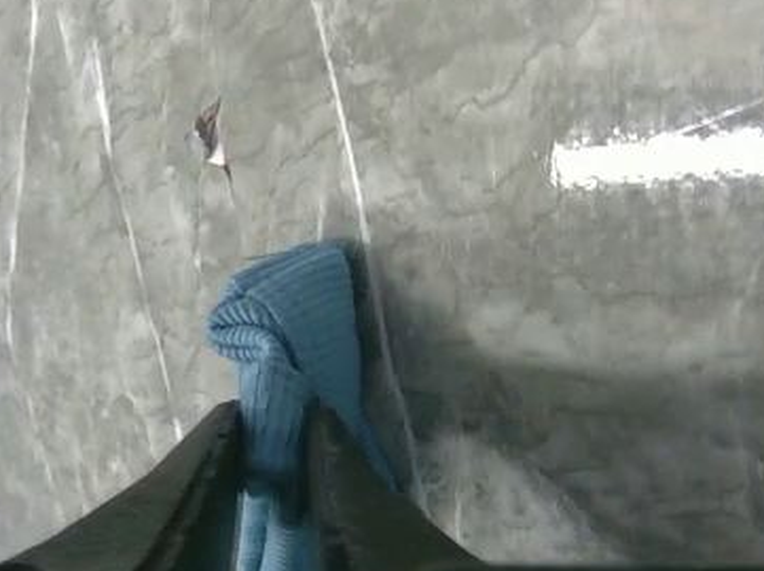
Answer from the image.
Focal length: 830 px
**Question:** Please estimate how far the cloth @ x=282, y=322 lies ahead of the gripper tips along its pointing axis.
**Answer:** 14 mm

